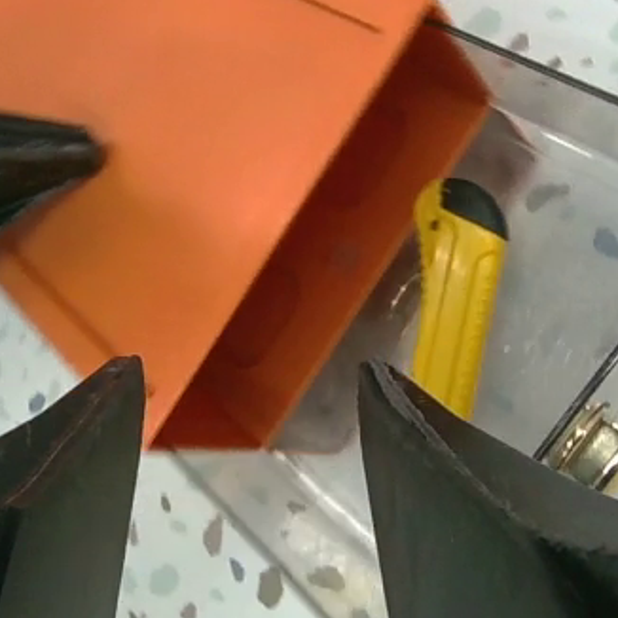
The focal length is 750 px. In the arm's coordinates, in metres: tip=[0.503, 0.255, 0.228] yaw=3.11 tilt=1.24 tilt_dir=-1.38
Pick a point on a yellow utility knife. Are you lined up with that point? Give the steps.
Yellow utility knife: at (459, 220)
Spot straight below the gripper: (509, 445)
Gap right in the image: about 0.015 m (measured in the arm's xy plane; from this camera angle, the point appears left of the landing spot)
Gap up in the image: about 0.066 m
Image right, in the arm's axes = (cos(yaw), sin(yaw)) = (cos(3.11), sin(3.11)) = (-1.000, 0.032)
Image up, in the arm's axes = (-sin(yaw), cos(yaw)) = (-0.032, -1.000)
Move = gap right * image right + gap up * image up = 0.015 * (-1.000, 0.032) + 0.066 * (-0.032, -1.000) = (-0.017, -0.066) m
New position = tip + move = (0.503, 0.255) + (-0.017, -0.066) = (0.486, 0.189) m
Length of the move = sqrt((-0.017)^2 + (-0.066)^2) = 0.068 m
Lined up (within 0.02 m)? 0.068 >= 0.02, so no
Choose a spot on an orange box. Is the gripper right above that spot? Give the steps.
Orange box: at (273, 97)
Spot straight below the gripper: (509, 445)
Gap right in the image: about -0.027 m
Gap up in the image: about 0.099 m
Image right, in the arm's axes = (cos(yaw), sin(yaw)) = (cos(3.11), sin(3.11)) = (-1.000, 0.032)
Image up, in the arm's axes = (-sin(yaw), cos(yaw)) = (-0.032, -1.000)
Move = gap right * image right + gap up * image up = -0.027 * (-1.000, 0.032) + 0.099 * (-0.032, -1.000) = (0.024, -0.100) m
New position = tip + move = (0.503, 0.255) + (0.024, -0.100) = (0.527, 0.155) m
Length of the move = sqrt(0.024^2 + (-0.100)^2) = 0.103 m
Lined up (within 0.02 m)? 0.103 >= 0.02, so no
